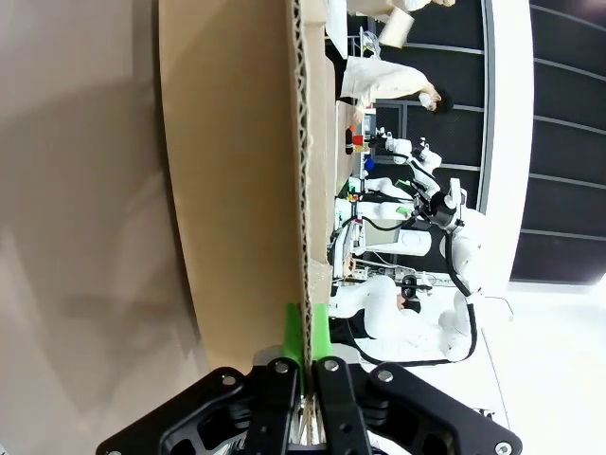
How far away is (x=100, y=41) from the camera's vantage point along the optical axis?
17.1 centimetres

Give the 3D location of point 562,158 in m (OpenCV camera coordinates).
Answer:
(3.783, -1.070, 3.889)

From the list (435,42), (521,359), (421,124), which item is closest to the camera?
(521,359)

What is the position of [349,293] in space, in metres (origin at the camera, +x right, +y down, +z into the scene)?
(0.165, 0.211, 1.174)

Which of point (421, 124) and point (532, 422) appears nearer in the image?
point (532, 422)

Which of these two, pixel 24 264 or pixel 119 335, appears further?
pixel 119 335

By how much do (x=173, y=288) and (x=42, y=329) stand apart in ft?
0.474

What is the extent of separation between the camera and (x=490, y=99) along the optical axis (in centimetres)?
402.4

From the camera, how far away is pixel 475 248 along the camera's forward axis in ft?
2.964

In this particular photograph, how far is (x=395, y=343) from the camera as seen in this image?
117.1 centimetres

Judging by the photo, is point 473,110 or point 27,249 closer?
point 27,249

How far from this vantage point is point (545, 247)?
4447 mm

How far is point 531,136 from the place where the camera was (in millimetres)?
3945

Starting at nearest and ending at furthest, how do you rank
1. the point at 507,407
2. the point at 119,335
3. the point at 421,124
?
the point at 119,335 < the point at 507,407 < the point at 421,124

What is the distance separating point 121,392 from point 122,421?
0.025 meters

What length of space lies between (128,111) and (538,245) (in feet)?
18.783

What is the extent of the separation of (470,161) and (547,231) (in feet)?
5.499

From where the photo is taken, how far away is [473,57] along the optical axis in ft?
12.926

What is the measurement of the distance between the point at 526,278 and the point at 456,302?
190.11 inches

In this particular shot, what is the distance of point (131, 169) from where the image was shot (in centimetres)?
22.5

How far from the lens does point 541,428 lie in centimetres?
248.1

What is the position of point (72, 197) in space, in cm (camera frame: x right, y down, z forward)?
(-13.8, -2.1, 17.3)

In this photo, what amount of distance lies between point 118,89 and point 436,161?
107.39 inches
